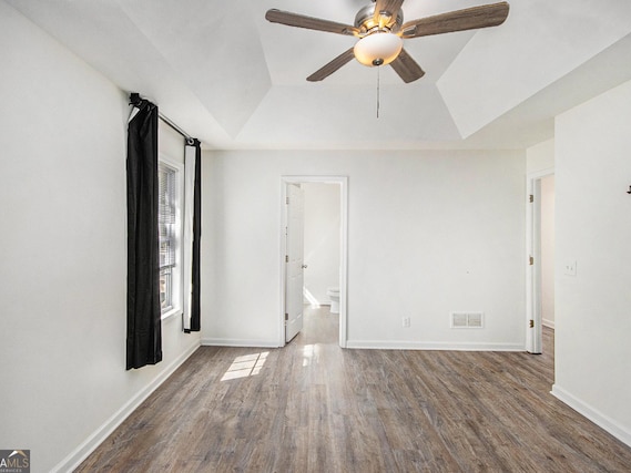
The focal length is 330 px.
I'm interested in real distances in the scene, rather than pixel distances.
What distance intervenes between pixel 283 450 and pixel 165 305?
1.95 metres

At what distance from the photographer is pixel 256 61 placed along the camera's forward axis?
2765 millimetres

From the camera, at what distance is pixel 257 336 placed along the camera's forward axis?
13.3ft

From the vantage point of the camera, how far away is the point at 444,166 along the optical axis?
159 inches

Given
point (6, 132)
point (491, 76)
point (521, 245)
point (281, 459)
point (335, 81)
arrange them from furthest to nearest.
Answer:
point (521, 245) > point (335, 81) > point (491, 76) > point (281, 459) > point (6, 132)

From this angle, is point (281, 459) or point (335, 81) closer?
point (281, 459)

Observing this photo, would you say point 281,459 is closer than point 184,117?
Yes

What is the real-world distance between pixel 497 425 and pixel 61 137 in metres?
3.38

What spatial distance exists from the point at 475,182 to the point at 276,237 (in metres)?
2.50

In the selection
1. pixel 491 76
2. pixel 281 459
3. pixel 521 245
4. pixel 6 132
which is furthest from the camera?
pixel 521 245

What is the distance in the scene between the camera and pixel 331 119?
344cm

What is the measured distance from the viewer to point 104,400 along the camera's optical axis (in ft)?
7.35

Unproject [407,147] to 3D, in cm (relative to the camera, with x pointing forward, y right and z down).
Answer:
(389, 108, -104)

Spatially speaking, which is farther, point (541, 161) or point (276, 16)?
point (541, 161)

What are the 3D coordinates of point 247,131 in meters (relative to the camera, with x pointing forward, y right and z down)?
(3.51, -0.72, -1.12)

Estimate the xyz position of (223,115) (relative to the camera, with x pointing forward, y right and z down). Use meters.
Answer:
(3.03, -0.84, -1.11)

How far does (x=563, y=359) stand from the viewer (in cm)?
277

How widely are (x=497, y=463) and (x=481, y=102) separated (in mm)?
2729

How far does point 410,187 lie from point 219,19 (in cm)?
276

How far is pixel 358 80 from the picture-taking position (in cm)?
317

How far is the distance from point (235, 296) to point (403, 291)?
205 cm

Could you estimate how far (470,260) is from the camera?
4.02m

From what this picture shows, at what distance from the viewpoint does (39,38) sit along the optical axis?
1.69 meters
